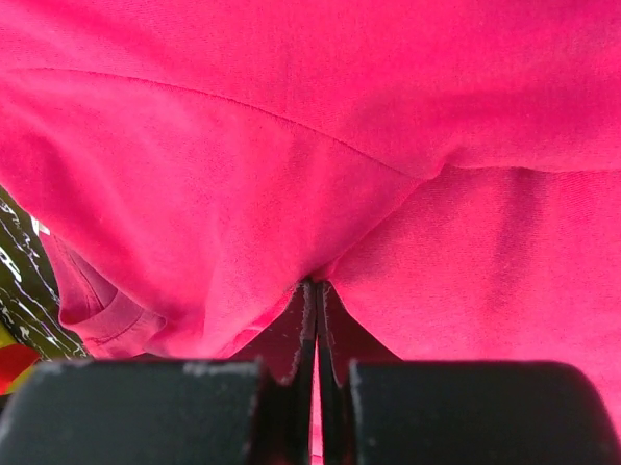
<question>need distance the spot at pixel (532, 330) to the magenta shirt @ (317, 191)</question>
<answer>around 0.08 m</answer>
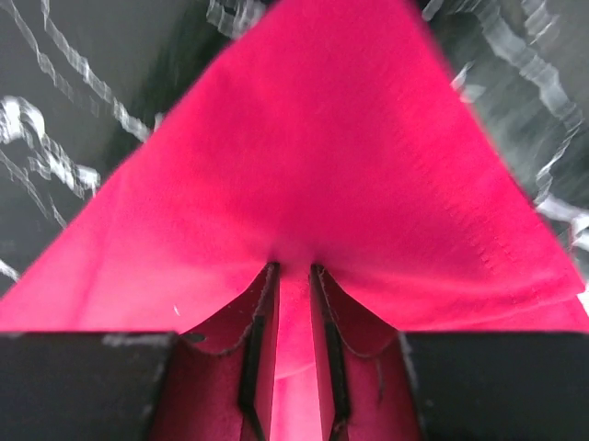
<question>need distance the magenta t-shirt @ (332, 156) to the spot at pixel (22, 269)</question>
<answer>around 0.18 m</answer>
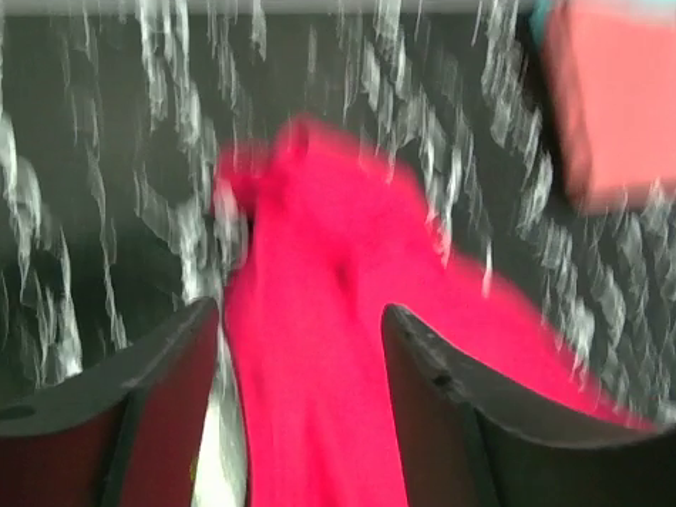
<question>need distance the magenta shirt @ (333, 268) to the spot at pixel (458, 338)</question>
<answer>around 0.13 m</answer>
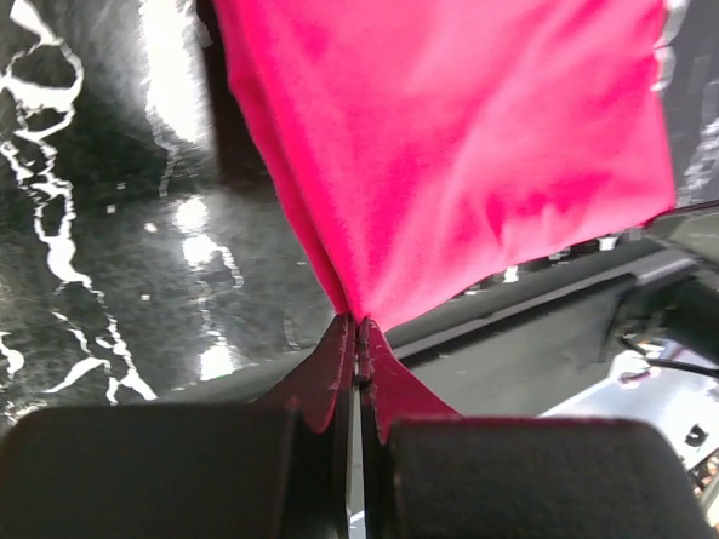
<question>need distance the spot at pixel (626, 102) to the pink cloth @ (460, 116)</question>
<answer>around 0.11 m</answer>
